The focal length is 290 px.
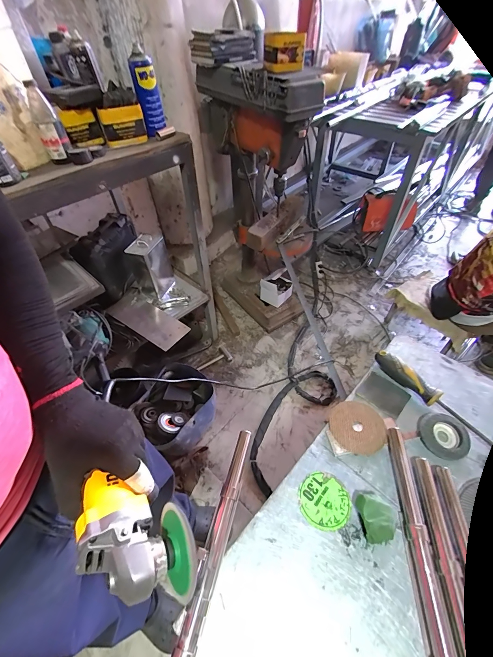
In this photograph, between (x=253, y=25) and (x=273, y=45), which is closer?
(x=273, y=45)

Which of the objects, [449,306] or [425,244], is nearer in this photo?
[449,306]

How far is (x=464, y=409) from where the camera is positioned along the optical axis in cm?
46.8

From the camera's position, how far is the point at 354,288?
80.25 inches

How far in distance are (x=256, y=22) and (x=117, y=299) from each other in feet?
4.961

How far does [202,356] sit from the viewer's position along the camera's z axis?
5.477ft

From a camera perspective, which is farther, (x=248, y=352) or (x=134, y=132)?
(x=248, y=352)

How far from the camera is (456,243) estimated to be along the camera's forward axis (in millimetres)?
2358

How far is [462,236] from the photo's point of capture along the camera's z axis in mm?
2319

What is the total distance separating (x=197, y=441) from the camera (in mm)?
1284

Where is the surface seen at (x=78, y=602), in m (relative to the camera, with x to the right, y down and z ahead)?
(-0.314, 0.512, 0.547)

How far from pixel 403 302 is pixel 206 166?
5.100ft

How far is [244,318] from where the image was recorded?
1860 mm

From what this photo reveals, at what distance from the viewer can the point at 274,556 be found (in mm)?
350

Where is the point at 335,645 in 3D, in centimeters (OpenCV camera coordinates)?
(9.2, 32.6, 30.1)

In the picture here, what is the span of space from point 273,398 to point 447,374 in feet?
3.333

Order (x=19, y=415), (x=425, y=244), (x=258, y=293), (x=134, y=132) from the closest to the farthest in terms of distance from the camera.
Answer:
(x=19, y=415) → (x=134, y=132) → (x=258, y=293) → (x=425, y=244)

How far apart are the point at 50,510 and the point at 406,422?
20.72 inches

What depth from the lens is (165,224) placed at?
211.7 cm

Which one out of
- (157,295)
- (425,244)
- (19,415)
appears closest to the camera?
(19,415)

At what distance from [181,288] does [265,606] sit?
123.7 cm

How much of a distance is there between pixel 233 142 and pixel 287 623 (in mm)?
1560

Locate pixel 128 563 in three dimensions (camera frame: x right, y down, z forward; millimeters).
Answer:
(-115, 229, 285)
